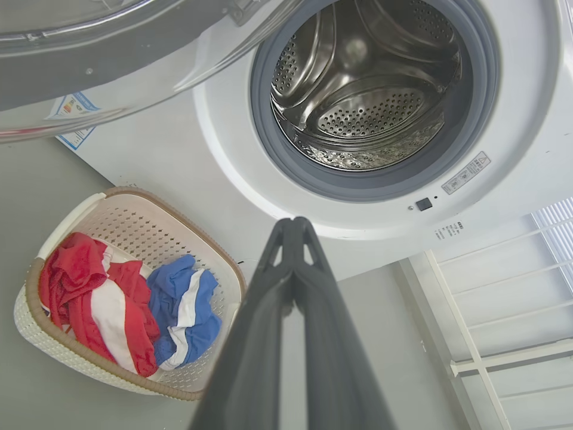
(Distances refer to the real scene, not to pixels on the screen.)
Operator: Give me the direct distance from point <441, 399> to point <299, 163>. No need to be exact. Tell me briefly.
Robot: Just about 172 cm.
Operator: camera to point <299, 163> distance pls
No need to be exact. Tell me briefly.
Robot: 51 cm, roughly.
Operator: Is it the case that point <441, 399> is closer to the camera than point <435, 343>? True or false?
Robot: True.
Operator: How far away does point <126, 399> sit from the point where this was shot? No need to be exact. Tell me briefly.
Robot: It's 48 cm away.
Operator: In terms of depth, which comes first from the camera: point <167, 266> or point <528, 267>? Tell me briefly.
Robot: Point <167, 266> sits closer.
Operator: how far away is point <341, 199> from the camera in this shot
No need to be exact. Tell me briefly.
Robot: Somewhere near 53 cm.
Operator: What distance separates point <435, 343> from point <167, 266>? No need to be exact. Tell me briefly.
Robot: Close to 191 cm.
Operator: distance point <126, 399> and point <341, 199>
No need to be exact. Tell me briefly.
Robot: Just about 48 cm.
